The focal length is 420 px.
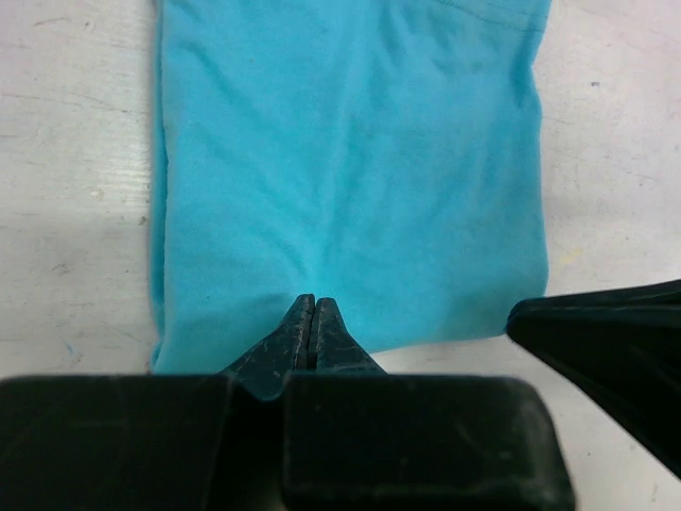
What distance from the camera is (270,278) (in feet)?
0.54

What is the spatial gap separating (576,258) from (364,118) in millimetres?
168

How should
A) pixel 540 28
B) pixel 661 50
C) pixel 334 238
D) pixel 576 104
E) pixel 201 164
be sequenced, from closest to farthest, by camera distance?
pixel 201 164 < pixel 334 238 < pixel 540 28 < pixel 576 104 < pixel 661 50

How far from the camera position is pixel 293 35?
0.17 meters

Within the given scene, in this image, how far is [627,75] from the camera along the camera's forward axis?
10.47 inches

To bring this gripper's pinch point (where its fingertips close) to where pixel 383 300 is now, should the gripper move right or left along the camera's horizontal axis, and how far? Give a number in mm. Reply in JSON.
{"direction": "right", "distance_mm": 28}

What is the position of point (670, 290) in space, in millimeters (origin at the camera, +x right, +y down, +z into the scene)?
(104, 9, 126)

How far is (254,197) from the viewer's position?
162 millimetres

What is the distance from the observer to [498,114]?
0.685ft

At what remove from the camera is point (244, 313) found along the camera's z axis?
0.529 feet

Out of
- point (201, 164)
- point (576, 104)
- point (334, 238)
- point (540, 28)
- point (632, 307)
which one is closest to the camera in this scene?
point (632, 307)

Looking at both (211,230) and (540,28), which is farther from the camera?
(540,28)

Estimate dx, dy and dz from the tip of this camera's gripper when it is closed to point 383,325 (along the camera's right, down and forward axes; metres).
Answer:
(0.029, 0.013, 0.040)

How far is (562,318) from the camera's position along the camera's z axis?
0.14 metres

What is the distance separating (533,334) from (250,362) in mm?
106

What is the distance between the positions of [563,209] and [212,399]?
0.865ft

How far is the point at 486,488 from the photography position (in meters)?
0.03

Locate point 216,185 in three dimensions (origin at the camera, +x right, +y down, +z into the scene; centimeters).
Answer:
(-4.3, -2.7, 15.6)

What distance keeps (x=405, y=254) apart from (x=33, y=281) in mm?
145

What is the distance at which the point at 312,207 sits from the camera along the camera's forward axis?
17.3cm

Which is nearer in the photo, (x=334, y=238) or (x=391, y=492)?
(x=391, y=492)

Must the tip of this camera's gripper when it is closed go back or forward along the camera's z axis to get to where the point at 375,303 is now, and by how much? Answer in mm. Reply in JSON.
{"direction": "forward", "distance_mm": 38}

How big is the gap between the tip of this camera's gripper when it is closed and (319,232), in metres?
0.04

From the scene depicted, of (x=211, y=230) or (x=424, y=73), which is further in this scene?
(x=424, y=73)

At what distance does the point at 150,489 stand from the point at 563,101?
28.3 cm

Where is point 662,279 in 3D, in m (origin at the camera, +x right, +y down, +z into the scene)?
(0.237, 0.014, 0.297)

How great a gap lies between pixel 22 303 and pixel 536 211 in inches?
8.98
